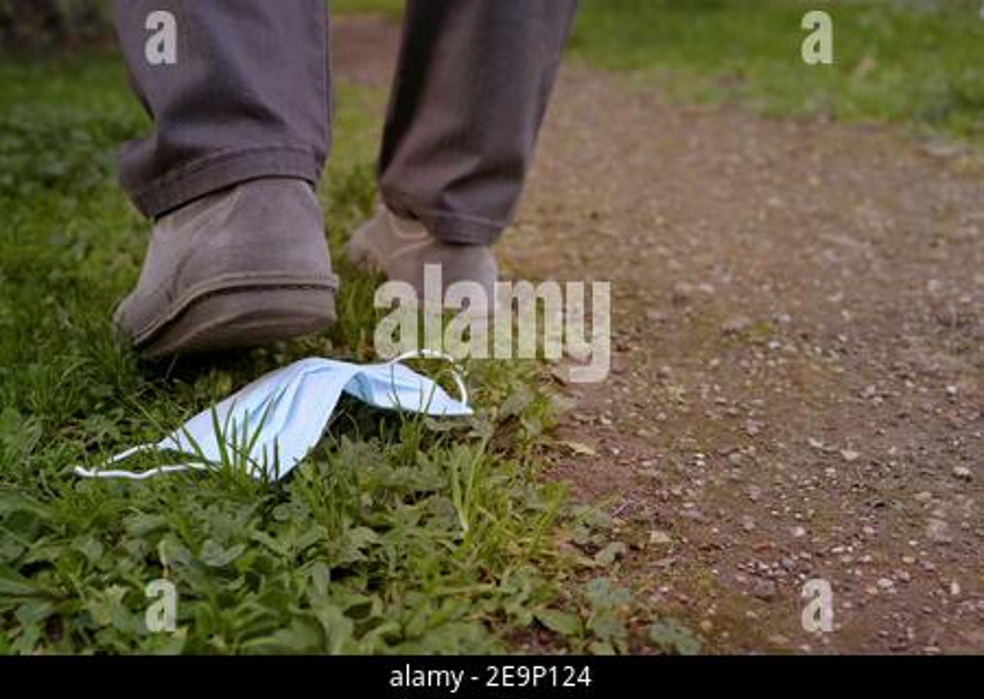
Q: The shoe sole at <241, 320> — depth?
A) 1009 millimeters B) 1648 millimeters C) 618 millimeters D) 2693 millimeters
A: A)
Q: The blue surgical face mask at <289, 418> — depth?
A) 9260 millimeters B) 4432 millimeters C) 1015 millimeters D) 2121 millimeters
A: C)
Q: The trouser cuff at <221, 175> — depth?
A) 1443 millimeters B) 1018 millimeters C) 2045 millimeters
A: B)
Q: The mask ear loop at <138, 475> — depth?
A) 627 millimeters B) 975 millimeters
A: B)
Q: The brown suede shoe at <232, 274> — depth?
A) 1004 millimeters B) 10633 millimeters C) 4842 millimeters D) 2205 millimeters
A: A)
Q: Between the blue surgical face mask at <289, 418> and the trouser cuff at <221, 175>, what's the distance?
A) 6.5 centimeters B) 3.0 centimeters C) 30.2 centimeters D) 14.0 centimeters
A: D)
